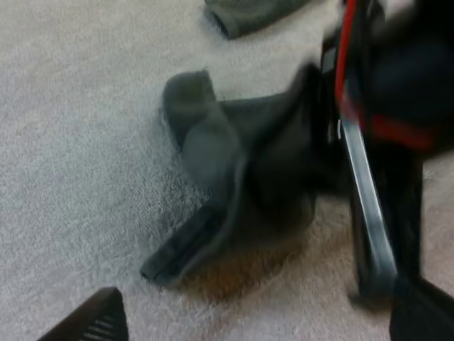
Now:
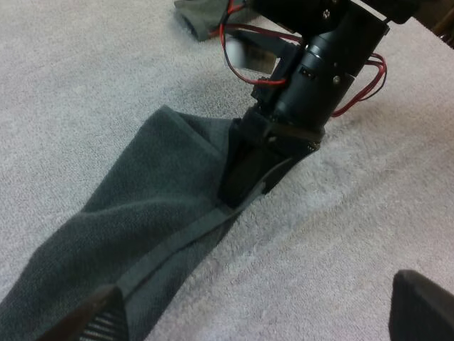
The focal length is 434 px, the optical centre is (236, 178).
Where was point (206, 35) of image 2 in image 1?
[237, 33]
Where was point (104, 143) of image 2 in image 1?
[132, 146]
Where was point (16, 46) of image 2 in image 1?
[42, 43]
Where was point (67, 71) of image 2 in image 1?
[94, 70]
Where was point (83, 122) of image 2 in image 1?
[110, 124]
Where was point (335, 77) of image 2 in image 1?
moved
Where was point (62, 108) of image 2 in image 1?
[89, 108]
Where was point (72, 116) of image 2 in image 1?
[99, 117]
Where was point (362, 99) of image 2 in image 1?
hidden
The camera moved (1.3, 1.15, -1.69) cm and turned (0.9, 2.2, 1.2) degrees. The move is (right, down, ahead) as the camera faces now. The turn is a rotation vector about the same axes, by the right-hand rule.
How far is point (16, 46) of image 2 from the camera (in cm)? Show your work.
Same point in image 1: (42, 43)
Lens distortion: small
Without the rotation = (42, 43) rotated by (-0.9, -2.2, -1.2) degrees = (20, 52)
Shift in y = 52 - 46 = 6 px, too small to triangulate
Depth by eye ≈ 45.0 cm
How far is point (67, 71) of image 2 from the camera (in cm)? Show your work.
Same point in image 1: (94, 70)
Lens distortion: small
Without the rotation = (94, 70) rotated by (-0.9, -2.2, -1.2) degrees = (74, 79)
Shift in y = 79 - 71 = 8 px, too small to triangulate
Depth by eye ≈ 44.6 cm
